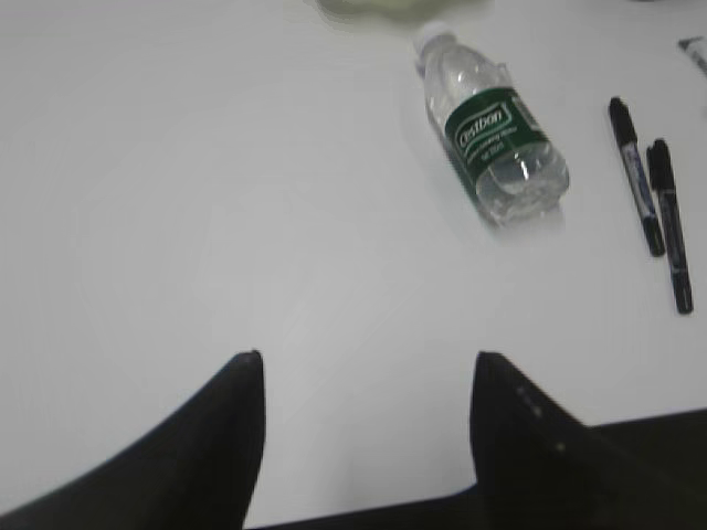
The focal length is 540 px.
Measured from the camera, the spot at pixel 492,273 sits behind the spot at pixel 545,480 by 0.289 m.
From the lens, the spot at pixel 180,53 is about 0.475 m away.
The camera depth at the spot at pixel 37,309 is 0.357 m.
